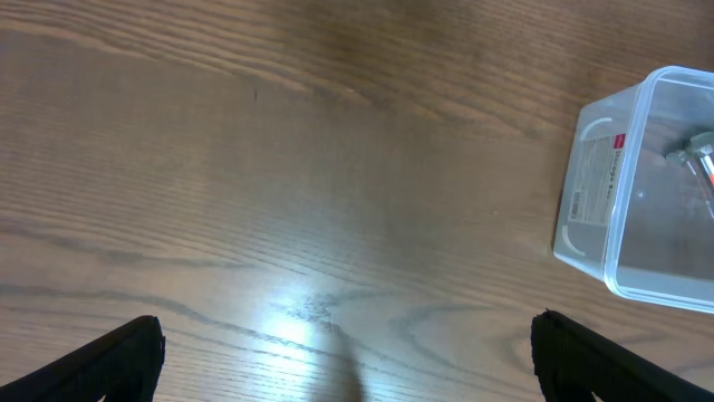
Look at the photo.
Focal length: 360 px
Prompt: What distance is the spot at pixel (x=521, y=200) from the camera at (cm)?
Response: The depth is 37.8 cm.

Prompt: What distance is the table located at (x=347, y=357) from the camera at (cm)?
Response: The depth is 37.7 cm.

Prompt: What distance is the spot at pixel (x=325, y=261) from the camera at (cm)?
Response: The depth is 37.0 cm.

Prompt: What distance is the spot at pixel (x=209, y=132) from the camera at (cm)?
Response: The depth is 35.7 cm.

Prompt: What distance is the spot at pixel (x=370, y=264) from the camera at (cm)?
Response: The depth is 37.3 cm.

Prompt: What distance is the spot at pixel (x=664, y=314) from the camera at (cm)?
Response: The depth is 39.4 cm.

